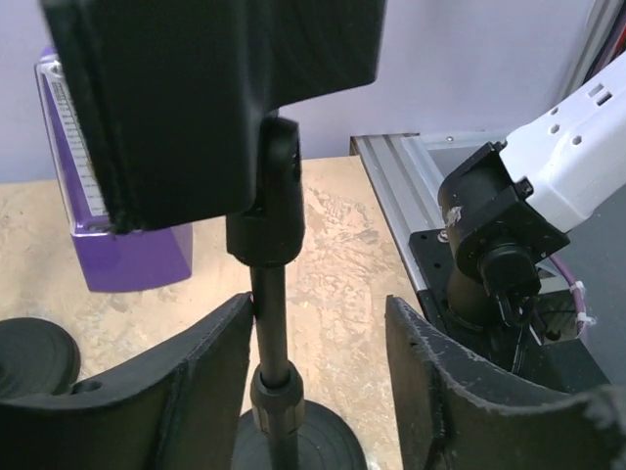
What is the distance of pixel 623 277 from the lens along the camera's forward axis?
15.77 inches

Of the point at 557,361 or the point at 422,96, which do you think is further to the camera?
the point at 422,96

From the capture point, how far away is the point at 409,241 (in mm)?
438

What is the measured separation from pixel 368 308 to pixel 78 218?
0.857 feet

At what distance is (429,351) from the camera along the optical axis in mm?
94

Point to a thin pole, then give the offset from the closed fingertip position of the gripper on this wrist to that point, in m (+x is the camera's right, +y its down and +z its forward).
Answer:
(273, 324), offset (-0.015, 0.005, -0.004)

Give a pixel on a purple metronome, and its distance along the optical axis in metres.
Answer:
(115,246), 0.371 metres

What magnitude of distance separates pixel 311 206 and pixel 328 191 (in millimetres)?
33

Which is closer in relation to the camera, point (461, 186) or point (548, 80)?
point (461, 186)

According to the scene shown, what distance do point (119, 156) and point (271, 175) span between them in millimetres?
38

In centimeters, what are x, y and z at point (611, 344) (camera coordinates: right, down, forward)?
(26.1, 9.5, 34.6)

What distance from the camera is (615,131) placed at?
0.214 meters

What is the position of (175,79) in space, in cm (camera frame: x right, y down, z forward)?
(-2.1, -2.4, 6.6)

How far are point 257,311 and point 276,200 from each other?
5.1cm

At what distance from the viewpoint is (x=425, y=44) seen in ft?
1.653

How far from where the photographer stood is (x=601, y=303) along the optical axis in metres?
0.378

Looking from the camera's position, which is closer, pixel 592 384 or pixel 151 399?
pixel 151 399

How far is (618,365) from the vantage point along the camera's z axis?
332mm

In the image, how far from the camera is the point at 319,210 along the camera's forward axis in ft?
1.593
